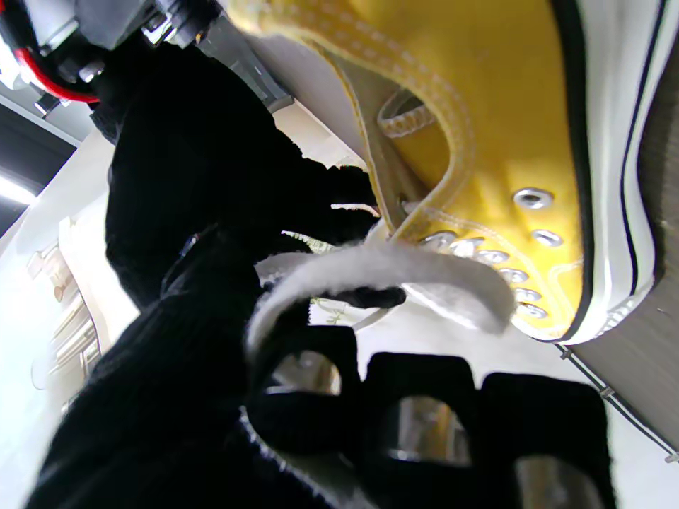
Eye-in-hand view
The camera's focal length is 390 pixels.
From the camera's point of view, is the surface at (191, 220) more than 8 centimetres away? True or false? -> true
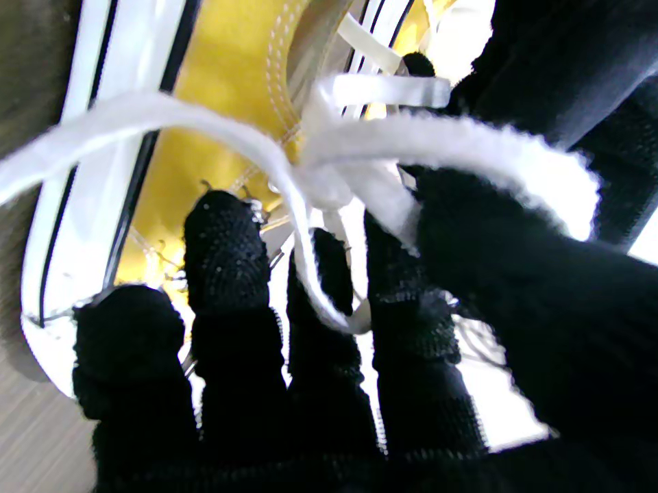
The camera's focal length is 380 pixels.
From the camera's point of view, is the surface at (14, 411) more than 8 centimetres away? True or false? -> true
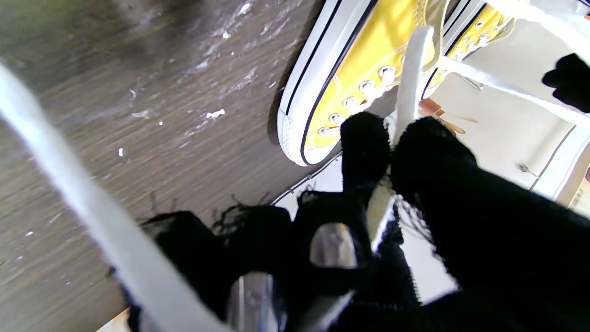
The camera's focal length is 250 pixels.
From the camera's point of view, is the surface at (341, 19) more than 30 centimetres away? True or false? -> false
